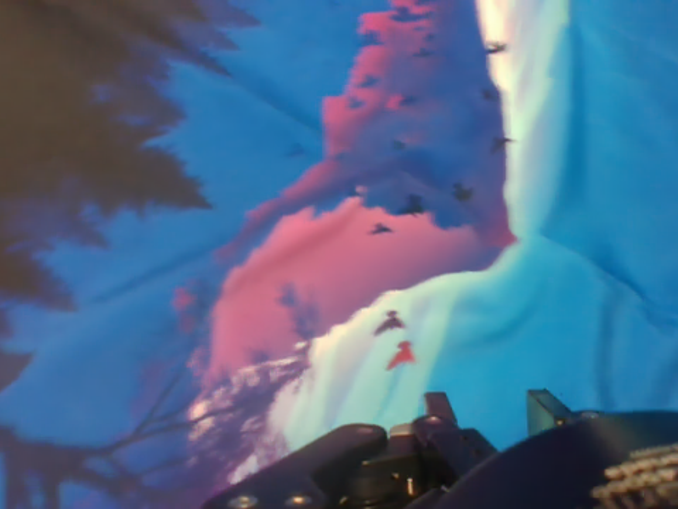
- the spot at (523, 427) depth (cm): 36
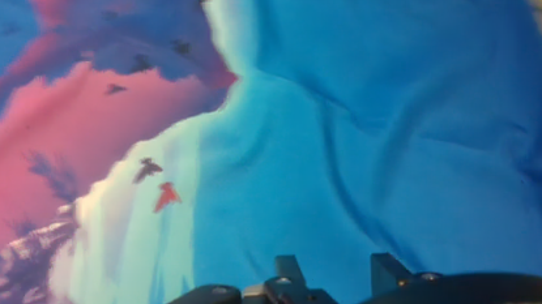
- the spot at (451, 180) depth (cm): 46
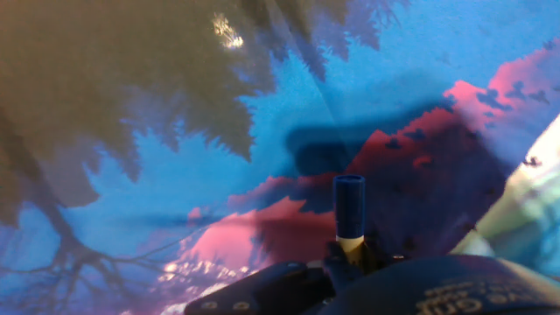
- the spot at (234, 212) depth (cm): 33
